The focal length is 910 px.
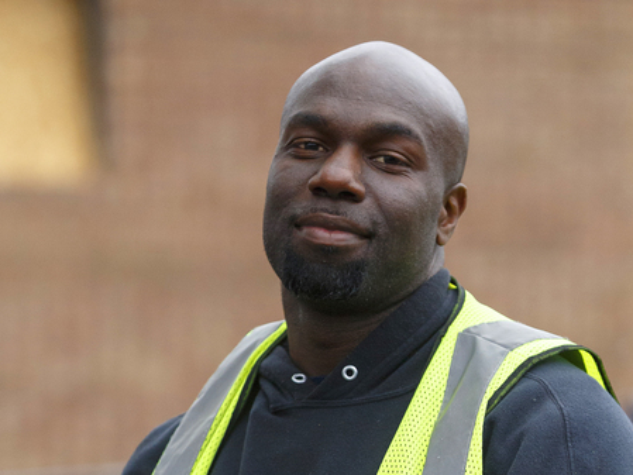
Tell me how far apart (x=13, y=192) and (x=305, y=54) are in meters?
3.16

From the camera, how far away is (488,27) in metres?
9.82

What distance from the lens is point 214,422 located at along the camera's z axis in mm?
2319

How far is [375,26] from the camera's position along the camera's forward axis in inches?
376

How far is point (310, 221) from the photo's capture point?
209 centimetres

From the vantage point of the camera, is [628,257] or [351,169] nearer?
[351,169]

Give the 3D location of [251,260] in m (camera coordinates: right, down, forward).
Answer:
(-0.65, 0.23, 9.27)

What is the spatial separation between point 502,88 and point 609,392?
816cm

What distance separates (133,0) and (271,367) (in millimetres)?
7301

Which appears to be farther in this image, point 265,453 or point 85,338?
point 85,338

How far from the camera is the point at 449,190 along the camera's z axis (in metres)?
2.24

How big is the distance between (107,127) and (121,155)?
13.1 inches

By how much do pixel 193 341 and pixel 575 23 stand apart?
17.8 feet

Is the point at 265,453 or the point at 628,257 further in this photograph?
the point at 628,257

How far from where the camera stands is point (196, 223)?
908 cm

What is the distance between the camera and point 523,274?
32.5 ft

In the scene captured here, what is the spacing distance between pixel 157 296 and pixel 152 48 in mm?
2416

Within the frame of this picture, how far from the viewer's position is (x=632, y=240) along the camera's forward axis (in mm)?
10122

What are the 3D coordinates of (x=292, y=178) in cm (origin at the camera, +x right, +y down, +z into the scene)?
(-6, -14, 215)

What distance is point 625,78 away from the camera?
10149mm

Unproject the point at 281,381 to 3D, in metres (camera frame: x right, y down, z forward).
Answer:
(-0.09, 0.36, 2.27)
